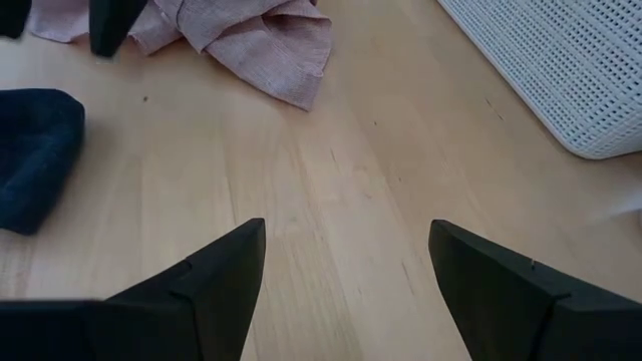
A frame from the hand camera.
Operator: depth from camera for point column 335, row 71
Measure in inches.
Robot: 10.2 inches.
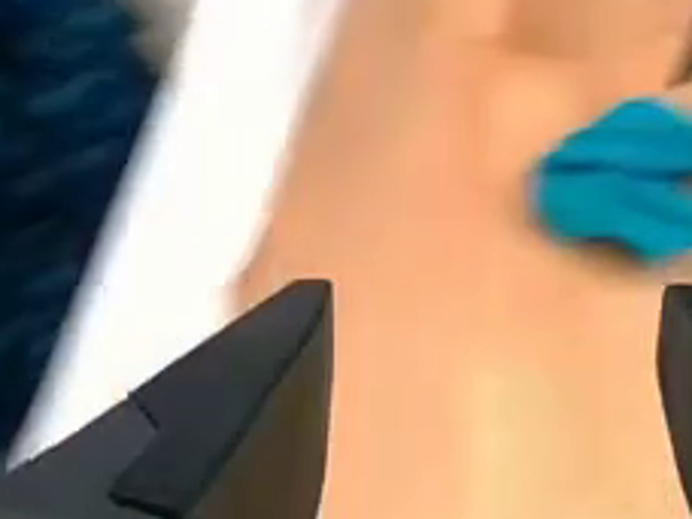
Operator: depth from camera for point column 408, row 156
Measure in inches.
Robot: 19.2 inches.
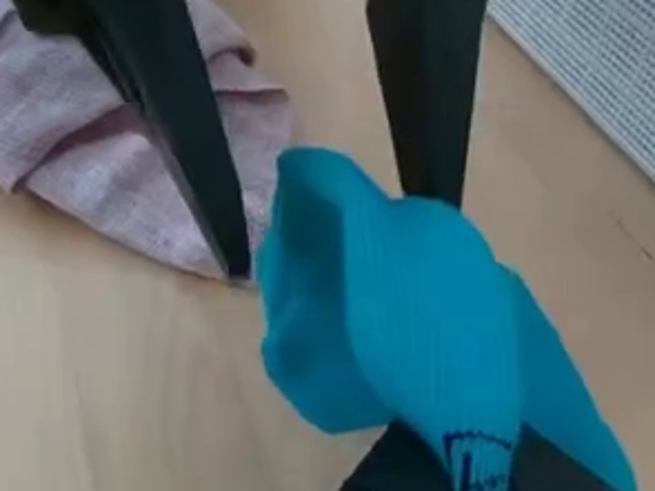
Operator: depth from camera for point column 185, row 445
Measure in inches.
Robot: 8.0 inches.
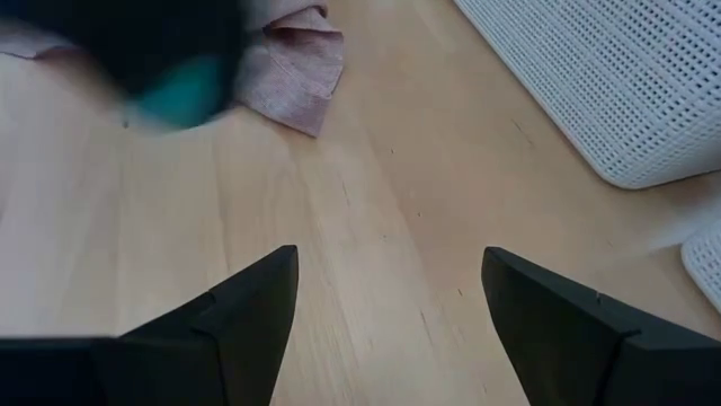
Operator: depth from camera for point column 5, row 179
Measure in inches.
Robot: 7.1 inches.
